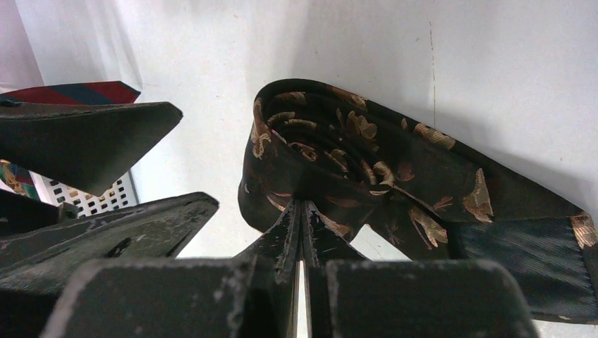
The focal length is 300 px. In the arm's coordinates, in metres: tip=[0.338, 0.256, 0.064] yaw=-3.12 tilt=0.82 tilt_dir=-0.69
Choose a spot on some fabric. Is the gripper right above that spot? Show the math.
Fabric: pixel (339, 153)
Going straight down, the gripper lands at: (358, 170)
Error right in the image ≈ -0.003 m
Error up in the image ≈ 0.016 m
Image right, in the arm's axes = (cos(yaw), sin(yaw)) = (cos(-3.12), sin(-3.12)) = (-1.000, -0.022)
Image up, in the arm's axes = (-sin(yaw), cos(yaw)) = (0.022, -1.000)
Move = error right × image right + error up × image up = -0.003 × (-1.000, -0.022) + 0.016 × (0.022, -1.000) = (0.003, -0.016) m
Goal = tip + move = (0.338, 0.256) + (0.003, -0.016) = (0.341, 0.240) m
Distance to move = √(0.003² + (-0.016)²) = 0.016 m
Lined up (within 0.02 m)? 0.016 < 0.02, so yes
